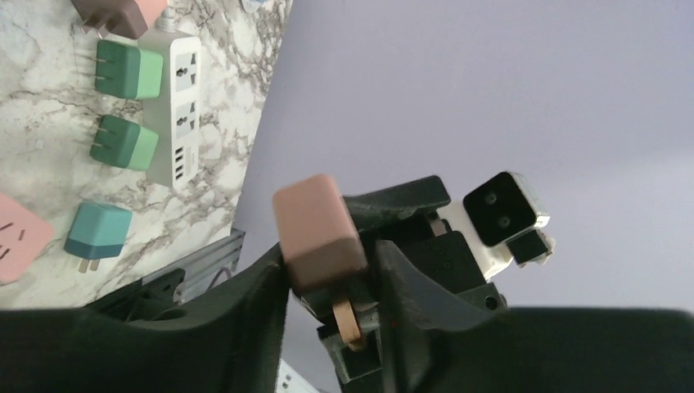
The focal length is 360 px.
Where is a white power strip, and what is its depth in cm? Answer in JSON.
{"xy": [172, 110], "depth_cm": 33.8}
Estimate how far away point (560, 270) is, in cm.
67.1
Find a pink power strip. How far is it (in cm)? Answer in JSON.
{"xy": [24, 229], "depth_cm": 23.2}
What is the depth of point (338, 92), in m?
0.671
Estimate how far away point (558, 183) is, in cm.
65.1
